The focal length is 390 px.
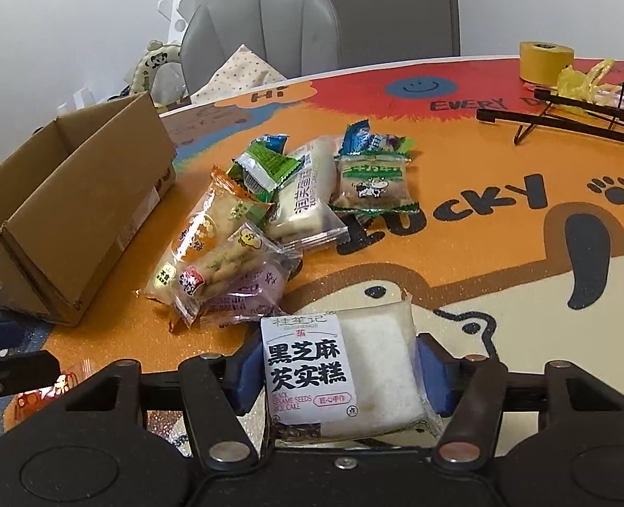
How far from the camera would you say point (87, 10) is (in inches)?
61.05

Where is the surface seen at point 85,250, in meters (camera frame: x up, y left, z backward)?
(0.002, 0.169, -0.258)

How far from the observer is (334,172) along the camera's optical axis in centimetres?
29.7

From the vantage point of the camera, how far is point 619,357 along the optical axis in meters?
0.16

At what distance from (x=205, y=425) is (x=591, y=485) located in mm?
66

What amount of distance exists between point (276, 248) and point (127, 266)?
0.15 metres

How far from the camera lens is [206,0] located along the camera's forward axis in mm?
985

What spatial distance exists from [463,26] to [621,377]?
2.01 m

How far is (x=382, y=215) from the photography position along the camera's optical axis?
11.15 inches

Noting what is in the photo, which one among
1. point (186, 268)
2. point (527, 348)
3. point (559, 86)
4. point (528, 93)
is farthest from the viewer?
point (528, 93)

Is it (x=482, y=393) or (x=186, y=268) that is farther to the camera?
(x=186, y=268)

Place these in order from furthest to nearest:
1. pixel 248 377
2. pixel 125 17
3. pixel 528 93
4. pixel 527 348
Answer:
pixel 125 17, pixel 528 93, pixel 527 348, pixel 248 377

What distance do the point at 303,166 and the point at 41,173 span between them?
1.004ft

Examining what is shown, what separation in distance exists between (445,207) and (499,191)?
0.05m

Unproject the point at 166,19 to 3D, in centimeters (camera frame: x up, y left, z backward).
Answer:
(118.2, 77.2, -165.6)

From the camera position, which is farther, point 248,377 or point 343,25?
point 343,25

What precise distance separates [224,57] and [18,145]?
2.00 m

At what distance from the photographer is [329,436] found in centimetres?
11.0

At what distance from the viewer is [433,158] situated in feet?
1.08

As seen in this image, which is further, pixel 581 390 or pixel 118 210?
pixel 118 210

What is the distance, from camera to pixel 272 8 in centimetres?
96.8

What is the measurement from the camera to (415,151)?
344mm

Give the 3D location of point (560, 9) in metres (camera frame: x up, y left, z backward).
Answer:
(0.716, -0.706, -0.807)
